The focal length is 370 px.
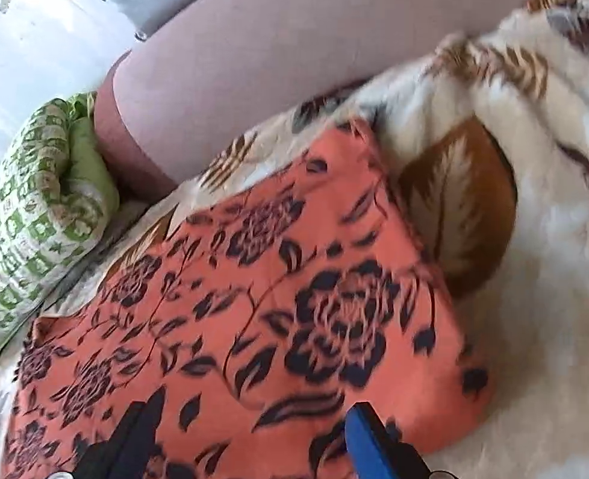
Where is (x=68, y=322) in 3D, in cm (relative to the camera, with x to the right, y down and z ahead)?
(-29.0, 9.8, 40.4)

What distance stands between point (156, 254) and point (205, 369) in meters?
0.200

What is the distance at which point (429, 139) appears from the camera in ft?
0.912

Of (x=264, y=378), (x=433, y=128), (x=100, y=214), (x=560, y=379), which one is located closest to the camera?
(x=560, y=379)

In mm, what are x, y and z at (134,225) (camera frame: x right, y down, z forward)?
(-235, -27, 515)

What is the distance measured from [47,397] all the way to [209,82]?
1.419 ft

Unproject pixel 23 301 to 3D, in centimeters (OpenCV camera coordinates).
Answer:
(-42.9, 8.2, 47.1)

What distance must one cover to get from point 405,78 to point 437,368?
336 millimetres

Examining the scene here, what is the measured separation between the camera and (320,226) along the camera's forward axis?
0.762 ft

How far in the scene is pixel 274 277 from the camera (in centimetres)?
22.4

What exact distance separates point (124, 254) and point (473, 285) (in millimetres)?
424

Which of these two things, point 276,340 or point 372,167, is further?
point 372,167

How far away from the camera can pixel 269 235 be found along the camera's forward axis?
27.1 cm

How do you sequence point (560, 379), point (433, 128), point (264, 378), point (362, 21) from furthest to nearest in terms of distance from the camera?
point (362, 21)
point (433, 128)
point (264, 378)
point (560, 379)

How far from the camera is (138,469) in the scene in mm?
83

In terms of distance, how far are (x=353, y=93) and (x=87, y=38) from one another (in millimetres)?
596

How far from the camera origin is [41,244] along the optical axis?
1.445ft

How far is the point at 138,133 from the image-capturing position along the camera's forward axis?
0.501m

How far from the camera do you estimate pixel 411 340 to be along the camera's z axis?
148 millimetres

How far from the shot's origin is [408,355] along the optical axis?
0.475 ft

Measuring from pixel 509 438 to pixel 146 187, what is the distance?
0.561 metres

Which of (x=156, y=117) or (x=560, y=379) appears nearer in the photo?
(x=560, y=379)

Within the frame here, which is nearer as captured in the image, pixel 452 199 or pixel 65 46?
pixel 452 199
